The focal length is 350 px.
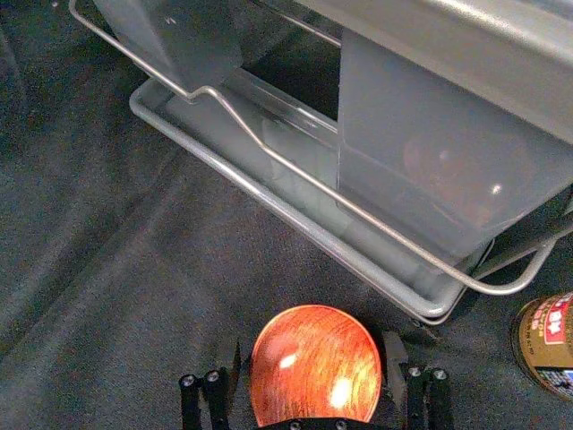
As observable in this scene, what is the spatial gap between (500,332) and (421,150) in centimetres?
13.8

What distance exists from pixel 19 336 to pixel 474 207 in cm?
24.6

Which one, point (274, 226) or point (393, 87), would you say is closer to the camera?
point (393, 87)

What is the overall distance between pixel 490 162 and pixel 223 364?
119 millimetres

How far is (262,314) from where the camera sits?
0.196 metres

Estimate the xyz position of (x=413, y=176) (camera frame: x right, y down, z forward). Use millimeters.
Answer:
(39, -12, 108)

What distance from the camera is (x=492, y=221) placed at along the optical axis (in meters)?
0.098

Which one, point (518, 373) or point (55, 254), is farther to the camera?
point (55, 254)

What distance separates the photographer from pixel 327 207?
0.203 meters

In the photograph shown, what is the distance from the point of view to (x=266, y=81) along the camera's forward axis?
24.7 cm

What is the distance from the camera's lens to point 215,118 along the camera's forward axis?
0.236 meters

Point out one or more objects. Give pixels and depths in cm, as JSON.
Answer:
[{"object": "spoon bowl", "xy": [316, 362], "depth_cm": 17.2}]

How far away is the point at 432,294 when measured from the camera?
0.175 meters

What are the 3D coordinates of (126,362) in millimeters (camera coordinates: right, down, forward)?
(-89, 82, 195)

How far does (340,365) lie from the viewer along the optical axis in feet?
0.558

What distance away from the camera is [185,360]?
192 mm

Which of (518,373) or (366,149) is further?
(518,373)

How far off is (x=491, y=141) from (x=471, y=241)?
48 millimetres
